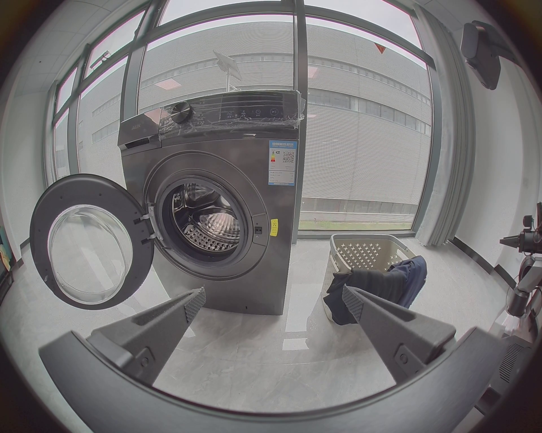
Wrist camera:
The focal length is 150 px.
(1) Locate the basket with one point.
Solution: (367, 250)
(2) Which is the closer of the two, pixel (257, 242) or pixel (207, 230)?
Solution: Pixel (257, 242).
(3) Could you estimate how far pixel (305, 273) is from the camera?
Solution: 884 millimetres.
